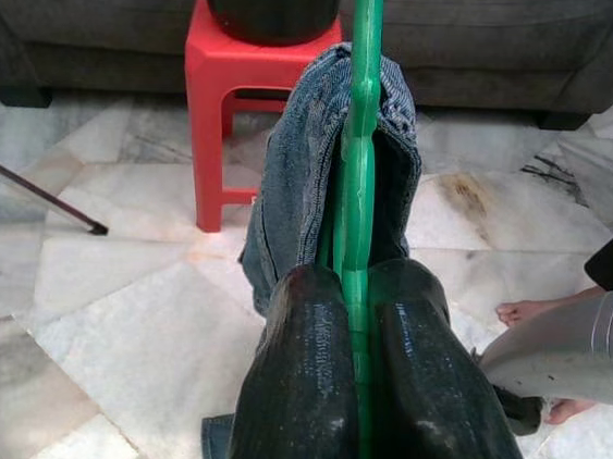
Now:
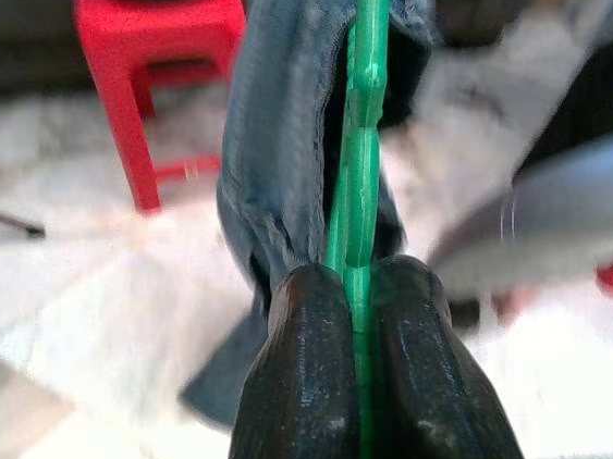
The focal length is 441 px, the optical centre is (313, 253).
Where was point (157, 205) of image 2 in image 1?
[218, 225]
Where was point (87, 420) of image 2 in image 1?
[109, 427]
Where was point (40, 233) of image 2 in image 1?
[104, 231]
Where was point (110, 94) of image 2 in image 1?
[198, 113]
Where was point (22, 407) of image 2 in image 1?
[51, 399]
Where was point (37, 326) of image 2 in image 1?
[81, 322]
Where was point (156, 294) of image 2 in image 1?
[200, 312]
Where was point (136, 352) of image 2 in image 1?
[169, 368]
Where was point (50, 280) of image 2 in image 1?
[103, 278]
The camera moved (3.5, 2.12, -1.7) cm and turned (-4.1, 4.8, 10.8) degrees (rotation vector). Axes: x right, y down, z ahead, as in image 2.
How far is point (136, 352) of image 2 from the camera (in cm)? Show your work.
Match in image 1: (169, 368)
Lens distortion: small
Corrected for the turn = (169, 368) rotated by (4.1, -4.8, -10.8) degrees = (152, 366)
Parallax in x = 152 - 136 = 16 px
Pixels from centre = 152 - 313 = -161 px
Depth = (focal length * move right - pixels from centre * move ahead) / parallax = (441 * 3.5 - (-161) * (-1.7)) / 16 = (1543.5 - 273.7) / 16 = 1269.8 / 16 = 79.4 cm
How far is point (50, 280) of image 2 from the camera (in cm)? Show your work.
Match in image 1: (103, 278)
Lens distortion: small
Corrected for the turn = (103, 278) rotated by (4.1, -4.8, -10.8) degrees = (63, 291)
Parallax in x = 63 - 50 = 13 px
Pixels from centre = 63 - 313 = -250 px
Depth = (focal length * move right - pixels from centre * move ahead) / parallax = (441 * 3.5 - (-250) * (-1.7)) / 13 = (1543.5 - 425) / 13 = 1118.5 / 13 = 86.0 cm
